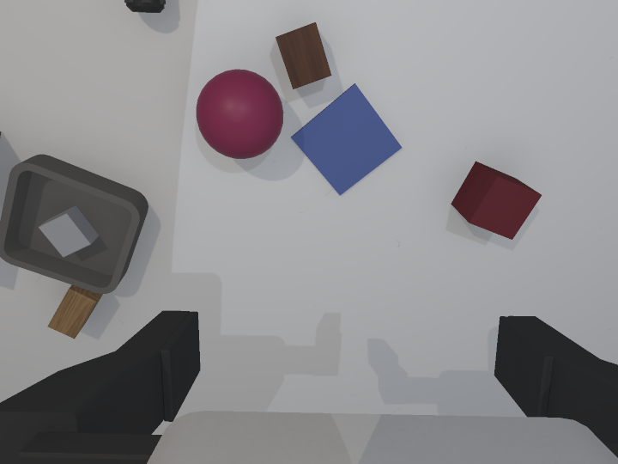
In this image, the depth of the ball @ (239, 113) is roughly twenty-six centimetres.
In this image, the depth of the block @ (304, 55) is roughly twenty-seven centimetres.
In this image, the depth of the tray @ (57, 198) is roughly thirty-three centimetres.
In this image, the depth of the tile @ (347, 140) is roughly thirty-two centimetres.
In this image, the depth of the spot at (462, 399) is roughly forty-four centimetres.
In this image, the depth of the spot at (484, 131) is roughly thirty-two centimetres.
The tray @ (57, 198) and the ball @ (239, 113) sit about seventeen centimetres from each other.
